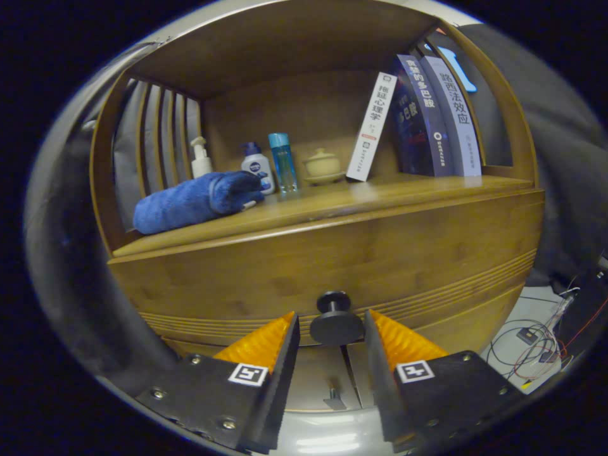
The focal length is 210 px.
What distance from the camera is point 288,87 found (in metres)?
0.417

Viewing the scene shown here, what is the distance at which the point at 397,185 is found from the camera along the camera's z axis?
0.700 feet

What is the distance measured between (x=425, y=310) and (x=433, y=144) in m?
0.258

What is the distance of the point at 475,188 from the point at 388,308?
14.9 centimetres

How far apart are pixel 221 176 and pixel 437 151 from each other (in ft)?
0.983

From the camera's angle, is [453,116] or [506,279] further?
[453,116]

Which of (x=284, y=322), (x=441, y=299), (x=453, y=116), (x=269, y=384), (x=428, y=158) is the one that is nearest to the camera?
(x=269, y=384)

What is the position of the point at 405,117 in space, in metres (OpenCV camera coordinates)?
(0.172, -0.235, 0.292)

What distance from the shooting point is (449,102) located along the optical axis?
185 mm

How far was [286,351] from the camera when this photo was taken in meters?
0.091

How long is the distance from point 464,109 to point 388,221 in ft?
0.850

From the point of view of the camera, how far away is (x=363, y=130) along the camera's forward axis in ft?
0.960

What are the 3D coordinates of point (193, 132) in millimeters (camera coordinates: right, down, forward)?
(-284, -270, 410)

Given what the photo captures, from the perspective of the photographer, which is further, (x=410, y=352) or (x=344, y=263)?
(x=344, y=263)

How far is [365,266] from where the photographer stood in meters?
0.149

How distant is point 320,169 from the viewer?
0.383 m

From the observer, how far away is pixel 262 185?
0.428 meters

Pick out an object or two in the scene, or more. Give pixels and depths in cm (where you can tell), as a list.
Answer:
- small lidded pot (322, 166): 38.0 cm
- slim blue bottle (282, 161): 40.4 cm
- white bottle (258, 168): 42.1 cm
- pump bottle (201, 158): 39.0 cm
- countertop (403, 190)
- drawer knob (336, 322): 12.3 cm
